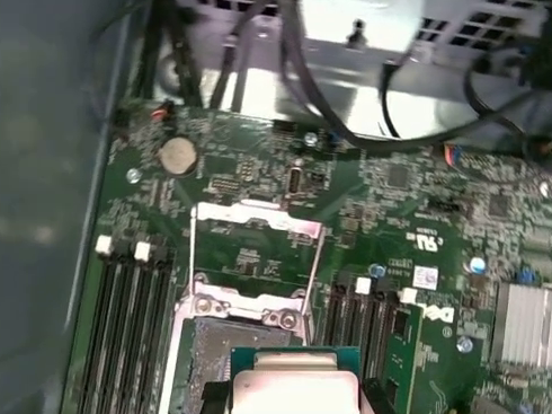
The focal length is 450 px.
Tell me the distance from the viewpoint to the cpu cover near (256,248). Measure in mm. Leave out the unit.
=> 246
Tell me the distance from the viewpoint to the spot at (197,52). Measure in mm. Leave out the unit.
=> 275
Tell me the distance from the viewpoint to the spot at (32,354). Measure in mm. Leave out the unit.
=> 201
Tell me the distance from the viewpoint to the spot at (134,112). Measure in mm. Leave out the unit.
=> 253
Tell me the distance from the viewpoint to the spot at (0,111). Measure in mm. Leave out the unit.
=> 155
